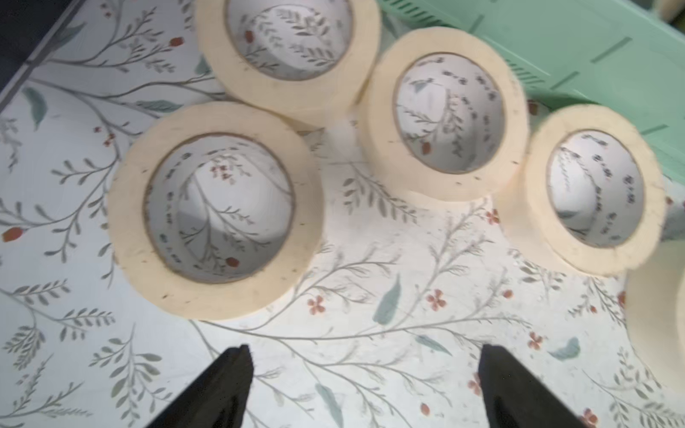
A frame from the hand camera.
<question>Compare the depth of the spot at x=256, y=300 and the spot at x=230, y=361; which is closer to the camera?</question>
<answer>the spot at x=230, y=361</answer>
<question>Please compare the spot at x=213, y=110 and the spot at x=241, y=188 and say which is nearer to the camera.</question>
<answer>the spot at x=213, y=110</answer>
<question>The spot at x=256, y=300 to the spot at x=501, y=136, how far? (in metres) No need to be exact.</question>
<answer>0.18 m</answer>
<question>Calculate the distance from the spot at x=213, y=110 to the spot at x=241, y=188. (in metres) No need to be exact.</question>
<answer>0.05 m</answer>
